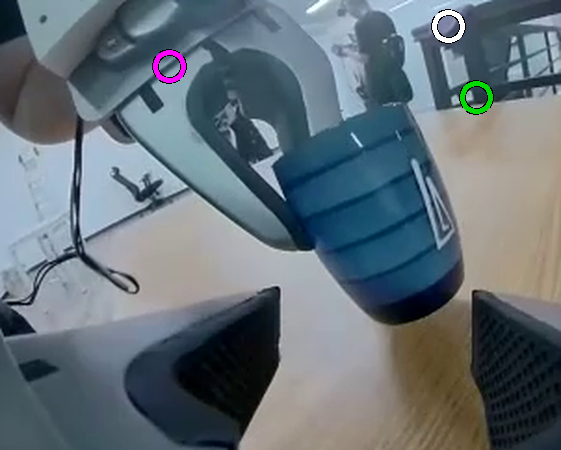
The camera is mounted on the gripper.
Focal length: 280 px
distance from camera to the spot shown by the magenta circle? approximately 13.1 cm
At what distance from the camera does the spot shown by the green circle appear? approximately 61.1 cm
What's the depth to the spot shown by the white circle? approximately 53.0 cm
